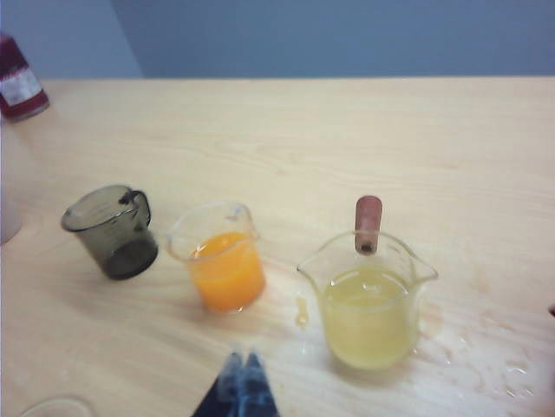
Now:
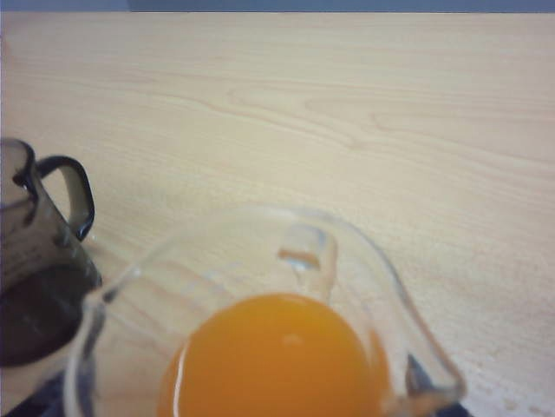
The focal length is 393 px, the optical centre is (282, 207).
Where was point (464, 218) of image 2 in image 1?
[318, 205]
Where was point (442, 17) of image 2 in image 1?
[349, 82]
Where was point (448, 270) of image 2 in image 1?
[304, 227]
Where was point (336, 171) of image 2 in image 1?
[267, 187]
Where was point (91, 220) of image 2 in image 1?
[149, 218]
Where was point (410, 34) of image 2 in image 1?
[326, 96]
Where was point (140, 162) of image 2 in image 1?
[167, 190]
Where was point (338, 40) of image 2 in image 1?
[283, 102]
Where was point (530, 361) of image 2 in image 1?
[323, 254]
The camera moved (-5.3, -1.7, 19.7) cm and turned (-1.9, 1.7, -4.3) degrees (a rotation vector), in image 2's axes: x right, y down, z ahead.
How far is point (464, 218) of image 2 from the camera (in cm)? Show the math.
In image 1: (318, 205)
Lens distortion: small
Corrected for the turn = (318, 205) rotated by (1.9, -1.7, 4.3) degrees = (307, 194)
Parallax in x = 307 - 464 = -157 px
Pixels from centre = 307 - 282 = 25 px
Depth = (focal length * move right - pixels from centre * move ahead) / parallax = (393 * (-5.3) - 25 * 19.7) / (-157) = (-2082.9 - 492.5) / (-157) = -2575.4 / (-157) = 16.4 cm
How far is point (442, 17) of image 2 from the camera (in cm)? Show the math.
In image 1: (349, 82)
Lens distortion: small
Corrected for the turn = (349, 82) rotated by (1.9, -1.7, 4.3) degrees = (347, 73)
Parallax in x = 347 - 442 = -95 px
Pixels from centre = 347 - 282 = 65 px
Depth = (focal length * move right - pixels from centre * move ahead) / parallax = (393 * (-5.3) - 65 * 19.7) / (-95) = (-2082.9 - 1280.5) / (-95) = -3363.4 / (-95) = 35.4 cm
